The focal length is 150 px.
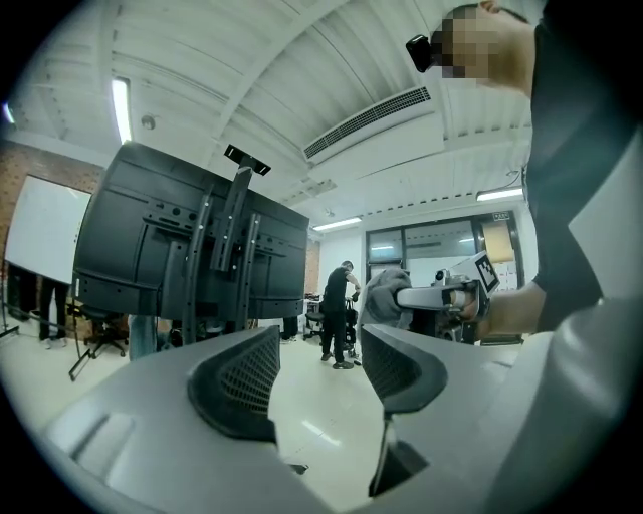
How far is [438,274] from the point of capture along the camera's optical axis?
0.735 feet

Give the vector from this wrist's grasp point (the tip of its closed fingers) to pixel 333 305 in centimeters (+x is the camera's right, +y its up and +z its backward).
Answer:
(16.4, -67.8, -196.2)

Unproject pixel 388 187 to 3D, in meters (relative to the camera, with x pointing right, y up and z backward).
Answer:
(1.234, 1.227, -2.517)

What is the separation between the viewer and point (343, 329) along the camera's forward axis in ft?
6.619

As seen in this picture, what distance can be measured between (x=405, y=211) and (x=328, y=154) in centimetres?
247.6

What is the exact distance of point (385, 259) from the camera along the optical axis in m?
3.680

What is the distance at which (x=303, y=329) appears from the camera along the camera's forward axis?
326.2cm

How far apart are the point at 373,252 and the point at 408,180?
2080mm

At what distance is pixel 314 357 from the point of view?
222.9 centimetres

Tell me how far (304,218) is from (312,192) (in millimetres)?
1912

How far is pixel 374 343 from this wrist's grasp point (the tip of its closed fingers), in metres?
0.040

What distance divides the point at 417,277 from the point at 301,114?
3.746 meters

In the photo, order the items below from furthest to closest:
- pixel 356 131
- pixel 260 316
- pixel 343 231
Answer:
pixel 343 231
pixel 356 131
pixel 260 316

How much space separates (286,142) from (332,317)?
2453 millimetres

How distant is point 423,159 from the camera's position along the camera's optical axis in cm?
142.2

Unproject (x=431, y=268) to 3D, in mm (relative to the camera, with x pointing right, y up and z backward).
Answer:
(2540, -335, -3032)

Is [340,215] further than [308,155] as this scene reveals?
Yes

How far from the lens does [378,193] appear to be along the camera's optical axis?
9.044ft

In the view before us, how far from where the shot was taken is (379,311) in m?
0.186

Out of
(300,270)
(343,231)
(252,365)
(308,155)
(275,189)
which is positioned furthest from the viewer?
(343,231)

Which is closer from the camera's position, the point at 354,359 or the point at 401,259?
the point at 354,359

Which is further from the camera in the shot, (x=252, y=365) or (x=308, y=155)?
(x=308, y=155)

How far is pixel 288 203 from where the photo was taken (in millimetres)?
3138

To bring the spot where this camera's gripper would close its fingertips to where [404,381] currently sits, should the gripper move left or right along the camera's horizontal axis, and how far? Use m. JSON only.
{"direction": "right", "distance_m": 0.031}

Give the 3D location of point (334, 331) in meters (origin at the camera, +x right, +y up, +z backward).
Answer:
(0.191, -1.130, -2.051)

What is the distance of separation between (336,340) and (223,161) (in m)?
3.147

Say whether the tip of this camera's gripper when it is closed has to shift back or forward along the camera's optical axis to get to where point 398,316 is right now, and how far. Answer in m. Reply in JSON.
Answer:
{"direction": "forward", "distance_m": 0.067}
